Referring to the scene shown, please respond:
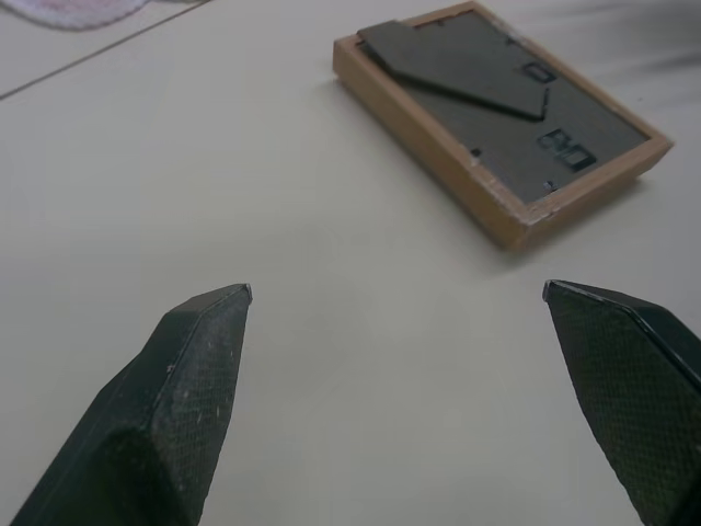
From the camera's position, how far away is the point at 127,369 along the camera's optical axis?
0.209 feet

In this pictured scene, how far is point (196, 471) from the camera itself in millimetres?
67

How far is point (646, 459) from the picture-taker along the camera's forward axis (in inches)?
2.68

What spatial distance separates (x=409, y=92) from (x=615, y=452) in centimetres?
21.1

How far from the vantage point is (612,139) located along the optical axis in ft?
0.78

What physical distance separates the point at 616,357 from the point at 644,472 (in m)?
0.02

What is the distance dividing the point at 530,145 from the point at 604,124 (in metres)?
0.06

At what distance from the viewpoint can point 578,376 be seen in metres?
0.09

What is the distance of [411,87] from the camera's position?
0.802ft

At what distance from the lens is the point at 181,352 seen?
0.214ft

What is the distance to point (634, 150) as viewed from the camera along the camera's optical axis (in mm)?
235

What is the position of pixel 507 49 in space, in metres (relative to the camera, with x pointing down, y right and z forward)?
(-0.138, 0.102, 0.275)

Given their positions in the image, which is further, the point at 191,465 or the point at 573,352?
the point at 573,352

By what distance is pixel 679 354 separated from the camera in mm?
63

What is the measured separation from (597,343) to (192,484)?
75mm

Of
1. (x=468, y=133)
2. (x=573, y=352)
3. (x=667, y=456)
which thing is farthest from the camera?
(x=468, y=133)

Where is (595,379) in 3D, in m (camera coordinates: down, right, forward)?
(0.022, 0.047, 0.082)

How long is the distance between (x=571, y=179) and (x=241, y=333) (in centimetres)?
19.1

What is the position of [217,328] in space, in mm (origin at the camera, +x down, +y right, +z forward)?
(12, -24, 80)

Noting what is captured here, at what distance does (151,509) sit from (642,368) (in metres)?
0.08

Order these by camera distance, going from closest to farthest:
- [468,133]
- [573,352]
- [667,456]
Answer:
[667,456], [573,352], [468,133]

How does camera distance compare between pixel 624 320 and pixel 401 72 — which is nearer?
pixel 624 320

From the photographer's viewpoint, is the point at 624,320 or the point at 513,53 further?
the point at 513,53
